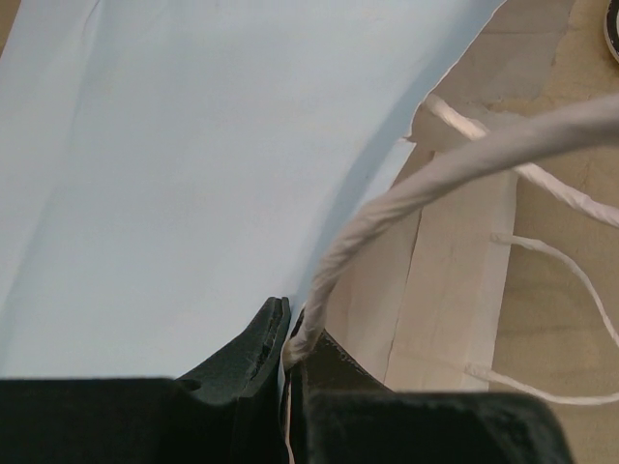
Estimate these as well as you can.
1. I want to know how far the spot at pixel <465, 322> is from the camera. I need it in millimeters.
260
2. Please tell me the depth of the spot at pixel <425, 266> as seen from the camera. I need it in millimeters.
259
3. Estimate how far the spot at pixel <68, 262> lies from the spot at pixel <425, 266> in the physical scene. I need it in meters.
0.236
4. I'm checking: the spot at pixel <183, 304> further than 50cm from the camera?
No
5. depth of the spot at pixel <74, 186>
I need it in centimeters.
28.9
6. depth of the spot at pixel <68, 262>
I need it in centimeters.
28.0
